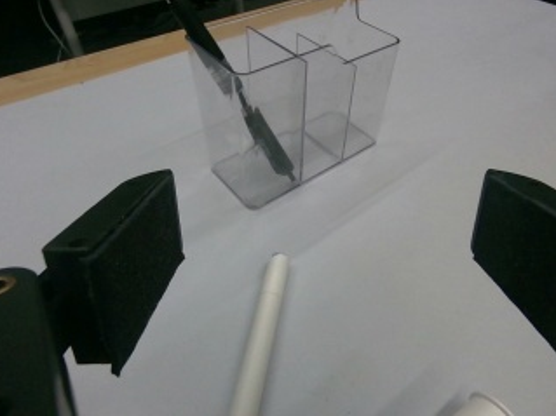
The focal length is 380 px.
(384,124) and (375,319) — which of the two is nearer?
(375,319)

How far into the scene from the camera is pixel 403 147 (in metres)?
0.309

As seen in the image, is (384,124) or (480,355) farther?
(384,124)

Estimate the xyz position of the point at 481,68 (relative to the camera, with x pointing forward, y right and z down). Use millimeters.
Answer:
(401, 225, -154)

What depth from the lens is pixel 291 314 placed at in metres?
0.208

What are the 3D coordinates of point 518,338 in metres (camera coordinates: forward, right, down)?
(0.193, 0.129, 0.070)

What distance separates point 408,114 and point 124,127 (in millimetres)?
254

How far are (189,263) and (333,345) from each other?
0.099 meters

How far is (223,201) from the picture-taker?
27.1 centimetres

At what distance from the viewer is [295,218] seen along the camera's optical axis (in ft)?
0.843

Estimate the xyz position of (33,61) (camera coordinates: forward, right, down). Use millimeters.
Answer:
(1580, -989, -597)

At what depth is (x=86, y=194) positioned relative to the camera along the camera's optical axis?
0.277 m

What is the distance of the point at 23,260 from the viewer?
23.9cm

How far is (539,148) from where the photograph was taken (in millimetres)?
304

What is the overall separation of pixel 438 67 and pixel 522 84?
87mm

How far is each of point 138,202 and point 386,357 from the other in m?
0.158

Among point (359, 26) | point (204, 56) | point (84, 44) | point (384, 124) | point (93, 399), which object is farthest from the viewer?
point (84, 44)

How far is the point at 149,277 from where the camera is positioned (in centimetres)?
8.3

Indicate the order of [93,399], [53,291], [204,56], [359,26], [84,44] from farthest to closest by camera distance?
[84,44] → [359,26] → [204,56] → [93,399] → [53,291]

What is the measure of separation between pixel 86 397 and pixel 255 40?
21.6 cm

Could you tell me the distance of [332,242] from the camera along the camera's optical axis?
24.1 cm

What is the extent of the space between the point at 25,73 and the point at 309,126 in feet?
1.192

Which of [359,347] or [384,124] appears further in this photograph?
[384,124]
